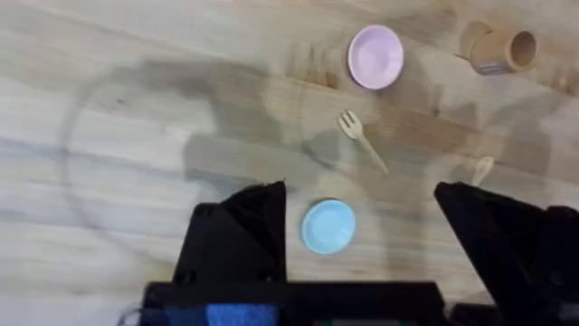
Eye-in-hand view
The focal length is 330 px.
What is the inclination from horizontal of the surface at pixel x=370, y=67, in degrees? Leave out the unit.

4

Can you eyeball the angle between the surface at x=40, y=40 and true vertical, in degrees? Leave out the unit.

90

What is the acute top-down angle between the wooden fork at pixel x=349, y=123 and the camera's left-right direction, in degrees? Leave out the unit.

44

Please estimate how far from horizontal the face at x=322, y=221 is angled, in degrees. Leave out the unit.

1

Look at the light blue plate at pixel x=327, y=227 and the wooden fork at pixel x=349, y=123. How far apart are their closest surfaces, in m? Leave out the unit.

0.072

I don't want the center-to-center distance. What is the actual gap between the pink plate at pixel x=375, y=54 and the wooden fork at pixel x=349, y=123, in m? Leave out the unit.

0.035

